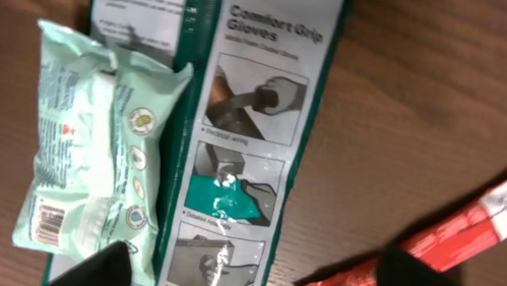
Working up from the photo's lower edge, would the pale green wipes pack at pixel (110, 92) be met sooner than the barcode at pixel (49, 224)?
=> no
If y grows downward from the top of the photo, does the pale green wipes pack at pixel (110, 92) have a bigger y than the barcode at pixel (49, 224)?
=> no
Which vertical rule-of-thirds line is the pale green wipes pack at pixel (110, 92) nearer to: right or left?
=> left
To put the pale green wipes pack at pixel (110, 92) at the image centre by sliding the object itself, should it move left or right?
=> right
